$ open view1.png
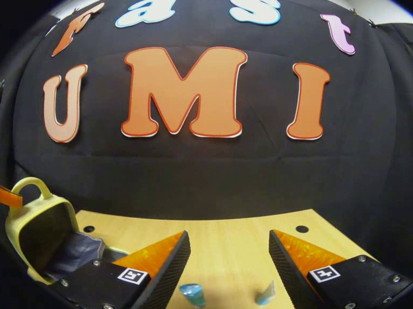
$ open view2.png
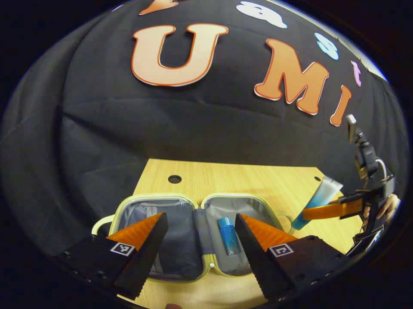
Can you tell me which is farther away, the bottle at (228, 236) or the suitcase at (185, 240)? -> bottle
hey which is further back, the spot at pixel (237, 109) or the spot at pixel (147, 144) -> spot at pixel (147, 144)
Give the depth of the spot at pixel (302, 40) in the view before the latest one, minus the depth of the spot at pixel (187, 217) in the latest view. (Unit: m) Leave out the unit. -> 0.059
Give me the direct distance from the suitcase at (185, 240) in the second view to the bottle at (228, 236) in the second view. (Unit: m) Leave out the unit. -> 0.124
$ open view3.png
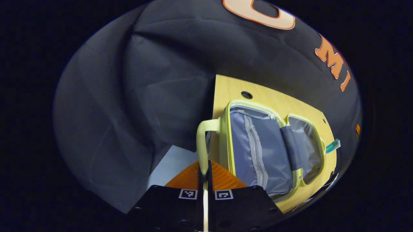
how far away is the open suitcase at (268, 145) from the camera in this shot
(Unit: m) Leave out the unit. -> 0.202
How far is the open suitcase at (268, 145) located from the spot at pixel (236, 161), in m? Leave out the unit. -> 0.096
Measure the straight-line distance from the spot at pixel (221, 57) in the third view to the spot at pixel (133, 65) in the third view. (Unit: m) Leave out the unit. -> 0.381
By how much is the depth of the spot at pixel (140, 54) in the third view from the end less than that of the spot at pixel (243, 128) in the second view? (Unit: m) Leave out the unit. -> 0.140
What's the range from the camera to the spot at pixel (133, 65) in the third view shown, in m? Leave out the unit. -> 0.297
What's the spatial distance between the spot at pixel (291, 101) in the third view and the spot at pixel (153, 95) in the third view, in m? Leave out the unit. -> 0.766
